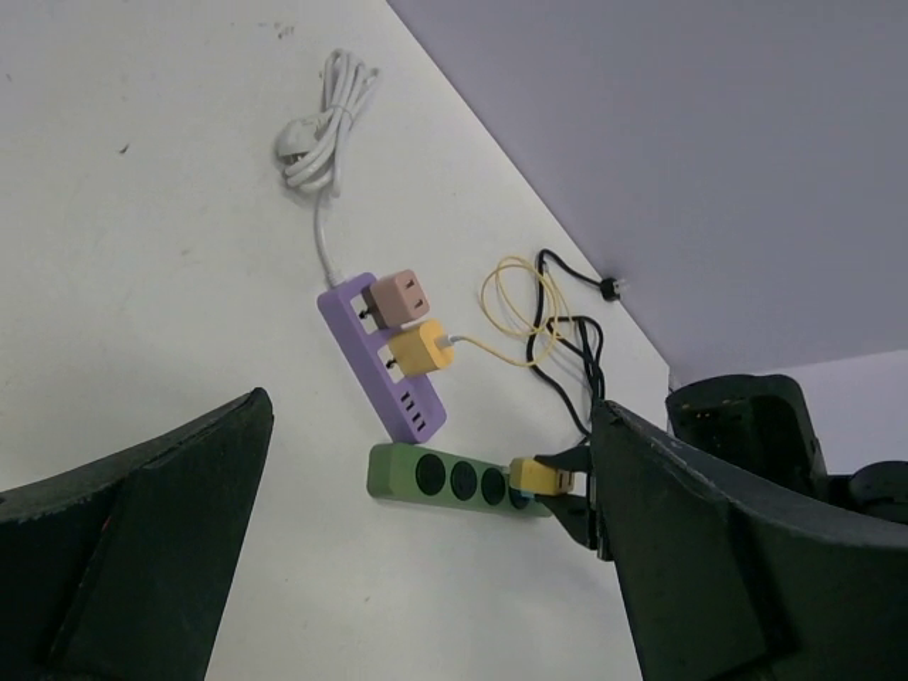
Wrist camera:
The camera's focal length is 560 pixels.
**Question:** How far is the purple power strip seen at <407, 407> from my fingertips in inches? A rough figure will do.
**Answer:** 14 in.

**Question:** Give me the fingertip distance to the yellow connector seen at <420, 351>. Use inches. A rough figure will do.
**Answer:** 13 in.

**Question:** Quick check: fingertips to the green power strip seen at <412, 474>, along the approach axis, how far in inches? A rough figure will do.
**Answer:** 5 in.

**Question:** Align with the green power strip seen at <412, 474>: left or right?
**Answer:** Left.

